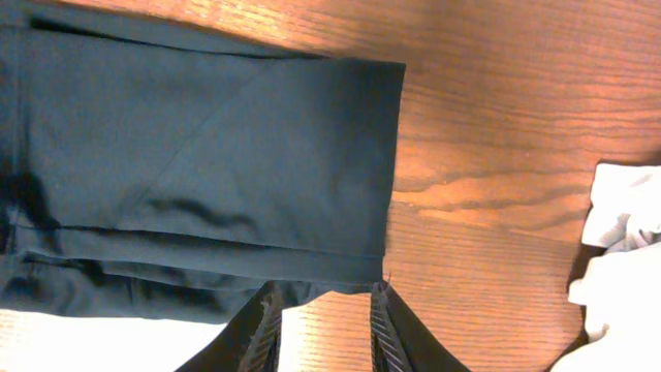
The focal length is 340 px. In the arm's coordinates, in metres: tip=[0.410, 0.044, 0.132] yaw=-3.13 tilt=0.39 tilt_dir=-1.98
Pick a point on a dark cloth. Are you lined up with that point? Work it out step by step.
Dark cloth: pixel (198, 143)
Going straight down, the gripper lands at: (295, 219)
Error right in the image ≈ -0.062 m
Error up in the image ≈ 0.051 m
Image right, in the arm's axes = (cos(yaw), sin(yaw)) = (cos(-3.13), sin(-3.13)) = (-1.000, -0.012)
Image up, in the arm's axes = (-sin(yaw), cos(yaw)) = (0.012, -1.000)
Move = error right × image right + error up × image up = -0.062 × (-1.000, -0.012) + 0.051 × (0.012, -1.000) = (0.063, -0.050) m
Target = tip + move = (0.410, 0.044) + (0.063, -0.050) = (0.473, -0.006) m
Length of the move = √(0.063² + (-0.050)²) = 0.080 m
Lined up (within 0.02 m)? 0.080 ≥ 0.02, so no
